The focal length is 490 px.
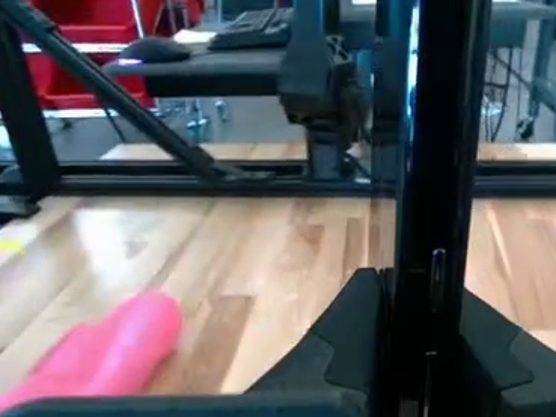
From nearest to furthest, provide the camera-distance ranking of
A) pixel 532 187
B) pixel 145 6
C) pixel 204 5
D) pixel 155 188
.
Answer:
pixel 532 187
pixel 155 188
pixel 145 6
pixel 204 5

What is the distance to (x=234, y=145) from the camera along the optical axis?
2.563ft

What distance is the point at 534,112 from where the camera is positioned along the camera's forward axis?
9.341 ft

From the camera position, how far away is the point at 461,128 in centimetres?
6.6

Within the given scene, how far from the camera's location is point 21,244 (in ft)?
1.84

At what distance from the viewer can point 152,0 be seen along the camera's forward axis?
2.71m

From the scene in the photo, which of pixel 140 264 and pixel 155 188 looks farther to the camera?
pixel 155 188

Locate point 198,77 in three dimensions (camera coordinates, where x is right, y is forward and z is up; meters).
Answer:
(-0.136, 0.896, 0.231)

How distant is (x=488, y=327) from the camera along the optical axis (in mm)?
72

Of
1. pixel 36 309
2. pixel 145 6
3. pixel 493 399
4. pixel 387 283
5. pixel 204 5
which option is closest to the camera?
pixel 493 399

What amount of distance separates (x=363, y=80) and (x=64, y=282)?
367mm

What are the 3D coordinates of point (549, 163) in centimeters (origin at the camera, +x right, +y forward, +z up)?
(34.8, 58.4, 5.8)

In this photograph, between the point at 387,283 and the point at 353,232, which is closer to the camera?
the point at 387,283

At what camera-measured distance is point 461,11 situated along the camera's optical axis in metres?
0.06

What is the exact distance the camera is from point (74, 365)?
1.116 ft

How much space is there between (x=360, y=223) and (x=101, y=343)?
0.28 meters

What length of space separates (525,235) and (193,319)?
0.33m

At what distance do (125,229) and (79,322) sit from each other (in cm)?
15.6

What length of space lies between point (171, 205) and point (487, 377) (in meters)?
0.58

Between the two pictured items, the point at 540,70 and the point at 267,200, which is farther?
the point at 540,70

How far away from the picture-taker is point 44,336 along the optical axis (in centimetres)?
42.0

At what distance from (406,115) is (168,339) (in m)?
0.33

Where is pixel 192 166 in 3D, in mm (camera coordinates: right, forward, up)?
(-100, 613, 51)
